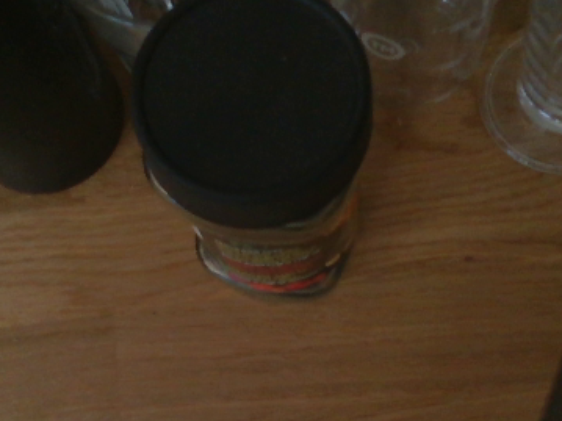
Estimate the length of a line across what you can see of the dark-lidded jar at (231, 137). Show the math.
Physical size ≈ 6.1 cm
Edge pixels: (140, 137), (368, 137)
Apparent size = 368 − 140 = 228 px
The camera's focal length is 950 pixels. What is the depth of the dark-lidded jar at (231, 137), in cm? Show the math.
Distance from the camera = focal length × physical size / apparent size = 950 × 6.1 / 228 = 25.4 cm
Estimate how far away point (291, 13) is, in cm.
25.9
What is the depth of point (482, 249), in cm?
40.4
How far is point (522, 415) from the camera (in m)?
0.385
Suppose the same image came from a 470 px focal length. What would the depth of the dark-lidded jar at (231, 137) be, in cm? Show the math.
Distance from the camera = focal length × physical size / apparent size = 470 × 6.1 / 228 = 12.6 cm
